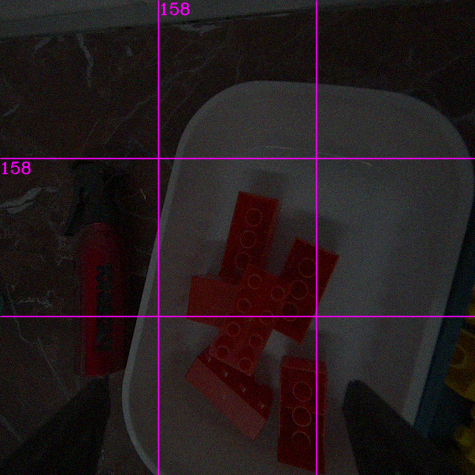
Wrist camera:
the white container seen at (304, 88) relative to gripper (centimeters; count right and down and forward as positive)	(+5, -9, +11)
